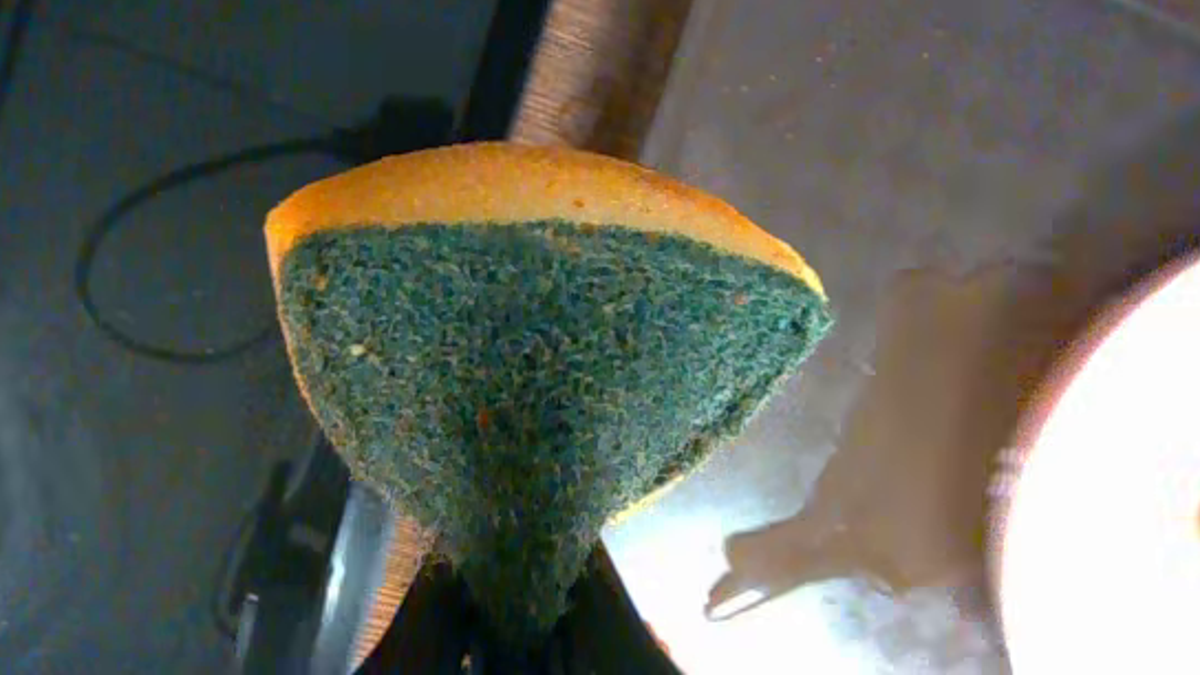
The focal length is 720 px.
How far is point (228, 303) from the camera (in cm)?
16.2
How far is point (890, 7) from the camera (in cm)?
17.1
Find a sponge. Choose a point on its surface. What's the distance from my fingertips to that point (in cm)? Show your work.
Where the fingertips would meet: pixel (518, 533), depth ≈ 9.5 cm
Sponge: pixel (550, 318), depth ≈ 7.1 cm
Ahead = object depth − fingertip depth = 7.1 − 9.5 = -2.4 cm
Right of the fingertips ≈ 0.3 cm
Down from the fingertips ≈ -3.0 cm
Straight-line distance = √(ahead² + right² + down²) = √((-2.4)² + 0.3² + (-3.0)²) = 3.9 cm
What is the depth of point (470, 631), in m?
0.062
